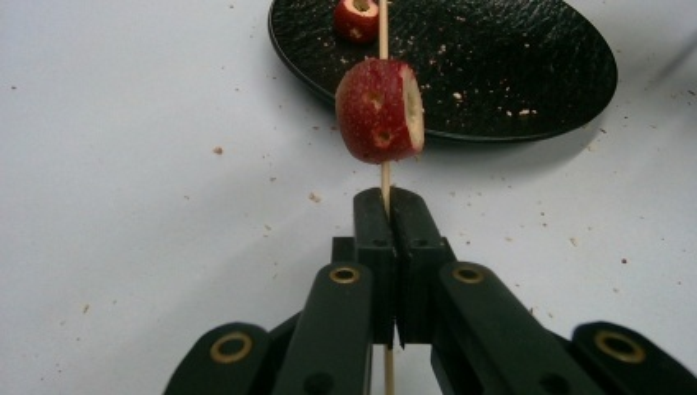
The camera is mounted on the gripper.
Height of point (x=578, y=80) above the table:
0.7 inches
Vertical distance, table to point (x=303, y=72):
0.9 inches
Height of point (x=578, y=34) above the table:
0.8 inches
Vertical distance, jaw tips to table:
1.4 inches
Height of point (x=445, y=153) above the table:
0.0 inches
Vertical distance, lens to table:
5.1 inches
